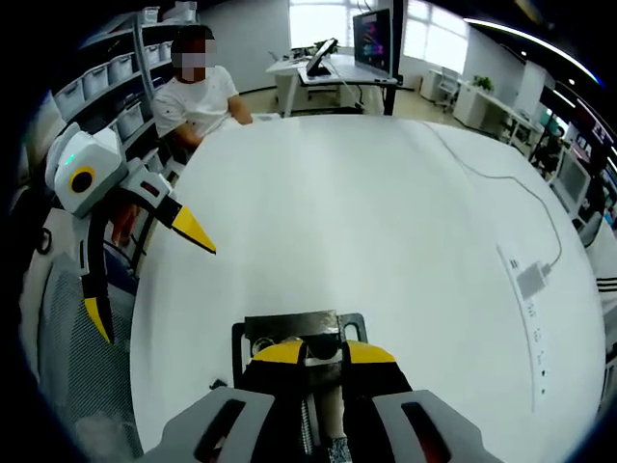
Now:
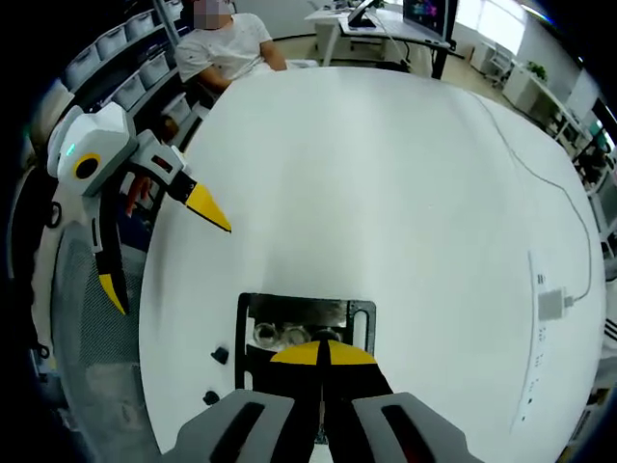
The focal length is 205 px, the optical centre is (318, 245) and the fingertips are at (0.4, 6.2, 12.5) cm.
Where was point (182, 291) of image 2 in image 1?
[173, 326]
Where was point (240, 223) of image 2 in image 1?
[225, 254]
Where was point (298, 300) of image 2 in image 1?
[289, 316]
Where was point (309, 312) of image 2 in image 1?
[303, 323]
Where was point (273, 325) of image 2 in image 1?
[270, 339]
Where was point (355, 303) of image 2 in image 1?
[343, 317]
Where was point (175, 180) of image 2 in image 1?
[162, 204]
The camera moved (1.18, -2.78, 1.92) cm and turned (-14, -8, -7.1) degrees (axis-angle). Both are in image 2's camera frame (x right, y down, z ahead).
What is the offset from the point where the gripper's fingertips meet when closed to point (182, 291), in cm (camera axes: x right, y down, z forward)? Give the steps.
Match in image 1: (173, 326)
Lens distortion: too large to triangulate
Estimated depth ≈ 20.7 cm
Right of the camera ≈ -16.7 cm
Down from the camera ≈ 5.7 cm
From the fingertips = (right, down, depth) − fingertips = (-16.7, 5.7, 20.7) − (0.4, 6.2, 12.5) = (-17.1, -0.5, 8.2) cm
Between the fingers? no
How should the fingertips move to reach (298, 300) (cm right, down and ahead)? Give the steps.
Match in image 1: (289, 316)
Lens distortion: small
Corrected for the turn = (289, 316) rotated by (14, 8, 7.1) degrees = (314, 261)
Parallax in y = 261 − 300 = -39 px
Pixels from centre = 261 − 245 = 16 px
Depth = (focal length × move down − pixels from centre × move ahead) ÷ parallax = (205 × (-2.78) − 16 × 1.92) ÷ (-39) = (-569.9 − 30.72) ÷ (-39) = -600.62 ÷ (-39) = 15.4 cm
Right of the camera ≈ -1.6 cm
Down from the camera ≈ 4.3 cm
From the fingertips = (right, down, depth) − fingertips = (-1.6, 4.3, 15.4) − (0.4, 6.2, 12.5) = (-2.0, -1.9, 2.9) cm
Between the fingers? no
